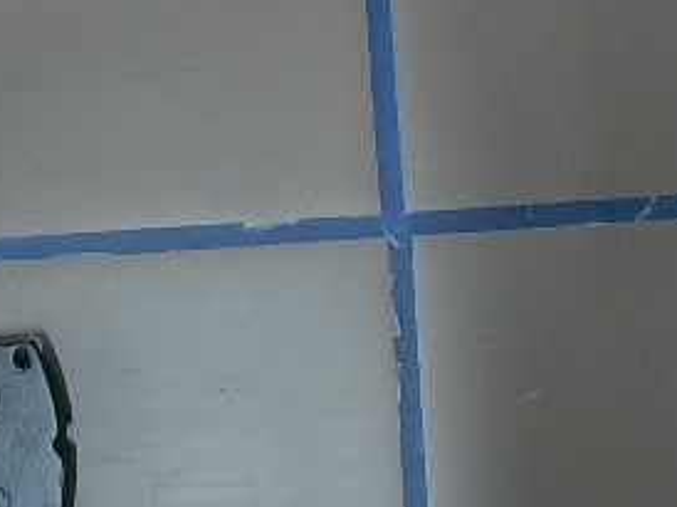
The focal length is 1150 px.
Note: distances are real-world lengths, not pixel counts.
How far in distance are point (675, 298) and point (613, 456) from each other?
0.07 metres

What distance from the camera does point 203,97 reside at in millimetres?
478

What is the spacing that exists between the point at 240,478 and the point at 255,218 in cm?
11.0

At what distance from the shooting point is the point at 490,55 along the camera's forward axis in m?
0.47

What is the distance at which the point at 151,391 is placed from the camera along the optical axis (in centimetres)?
48.9

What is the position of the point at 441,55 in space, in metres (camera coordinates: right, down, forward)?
(0.042, -0.081, 0.468)

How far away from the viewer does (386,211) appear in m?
0.47

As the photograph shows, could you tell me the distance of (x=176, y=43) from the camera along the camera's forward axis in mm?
478

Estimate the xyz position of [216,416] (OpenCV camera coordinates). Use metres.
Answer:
(-0.051, 0.069, 0.487)

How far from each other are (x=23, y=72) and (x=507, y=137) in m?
0.20

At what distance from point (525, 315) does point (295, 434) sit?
10.9cm

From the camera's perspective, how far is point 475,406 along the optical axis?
1.563 feet

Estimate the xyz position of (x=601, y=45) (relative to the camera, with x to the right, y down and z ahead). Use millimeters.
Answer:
(107, -84, 461)

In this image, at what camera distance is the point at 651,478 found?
0.47 metres

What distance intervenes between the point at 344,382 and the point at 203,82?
0.14m

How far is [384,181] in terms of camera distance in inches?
18.64

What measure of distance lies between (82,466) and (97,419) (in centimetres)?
2.1

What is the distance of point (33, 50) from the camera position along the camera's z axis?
48.3cm
